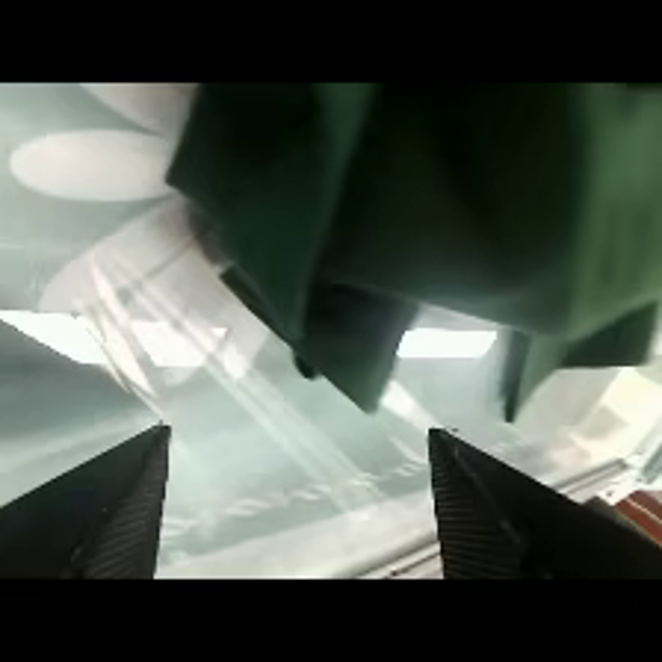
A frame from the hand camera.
Need the closer of the surface at x=143, y=391 and the surface at x=427, y=335 to the camera.
[1] the surface at x=143, y=391
[2] the surface at x=427, y=335
Answer:
1
Pick the farther one: the surface at x=78, y=193 or the surface at x=184, y=223.
[1] the surface at x=78, y=193
[2] the surface at x=184, y=223
Answer:
2
For this image, is the surface at x=131, y=223 less than 3 inches away from the camera?
[1] Yes
[2] No
Answer:
2
In three-dimensional space, how far apart are the surface at x=184, y=223 and the surface at x=78, y=193?
[1] 1 inch
[2] 2 inches
Answer:
1
